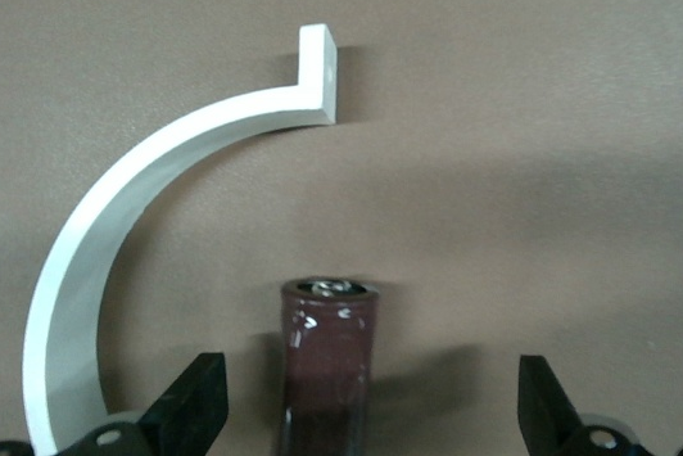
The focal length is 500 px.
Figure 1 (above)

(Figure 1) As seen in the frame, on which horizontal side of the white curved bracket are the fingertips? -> right
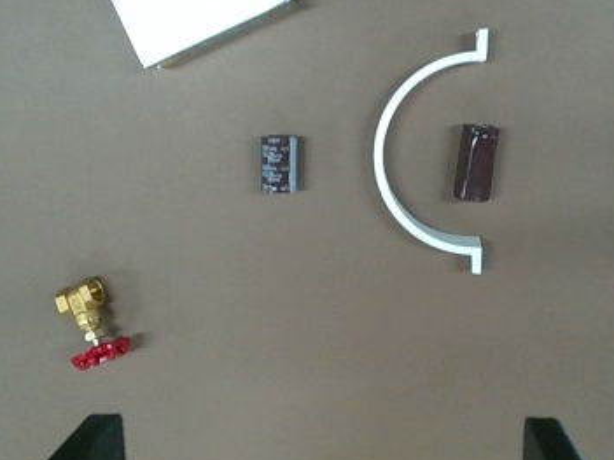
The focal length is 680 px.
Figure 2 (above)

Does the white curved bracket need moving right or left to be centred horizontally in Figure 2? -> left
